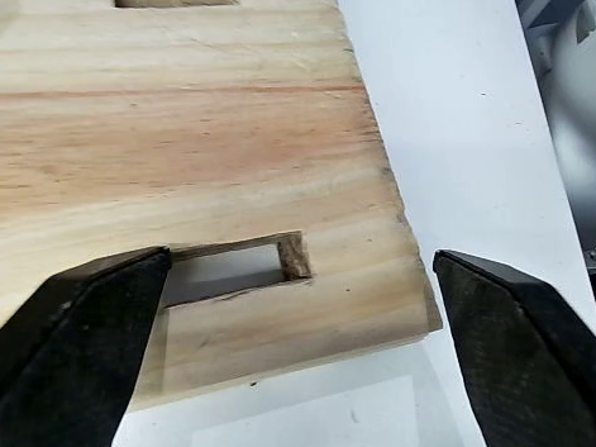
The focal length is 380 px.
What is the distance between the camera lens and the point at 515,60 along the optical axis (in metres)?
0.182

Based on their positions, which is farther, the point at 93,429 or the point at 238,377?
the point at 238,377

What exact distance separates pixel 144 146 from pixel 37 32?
51mm

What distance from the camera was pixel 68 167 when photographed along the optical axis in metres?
0.106

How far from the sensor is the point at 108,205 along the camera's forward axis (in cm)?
10.3

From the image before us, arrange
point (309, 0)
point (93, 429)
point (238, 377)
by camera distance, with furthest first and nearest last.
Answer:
point (309, 0)
point (238, 377)
point (93, 429)

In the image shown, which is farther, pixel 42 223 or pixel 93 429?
pixel 42 223

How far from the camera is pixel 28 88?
0.369ft

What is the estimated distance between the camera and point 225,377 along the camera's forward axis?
0.304 ft

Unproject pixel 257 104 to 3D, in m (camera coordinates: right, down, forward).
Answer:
(-0.012, -0.037, 0.119)

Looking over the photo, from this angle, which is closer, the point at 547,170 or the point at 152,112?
the point at 152,112

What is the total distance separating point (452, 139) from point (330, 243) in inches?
3.42

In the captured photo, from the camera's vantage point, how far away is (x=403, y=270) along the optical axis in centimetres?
10.6

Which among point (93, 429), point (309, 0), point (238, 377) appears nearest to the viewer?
point (93, 429)

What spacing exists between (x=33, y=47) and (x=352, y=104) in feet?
0.318

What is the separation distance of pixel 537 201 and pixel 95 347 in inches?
6.44

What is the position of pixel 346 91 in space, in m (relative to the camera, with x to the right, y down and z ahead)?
(0.016, -0.043, 0.125)

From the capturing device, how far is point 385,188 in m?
0.114

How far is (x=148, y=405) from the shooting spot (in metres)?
0.090

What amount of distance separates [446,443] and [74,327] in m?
0.111

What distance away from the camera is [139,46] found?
0.398 feet

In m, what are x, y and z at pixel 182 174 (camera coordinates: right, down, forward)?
(-0.032, -0.014, 0.108)

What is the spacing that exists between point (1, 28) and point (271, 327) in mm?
120
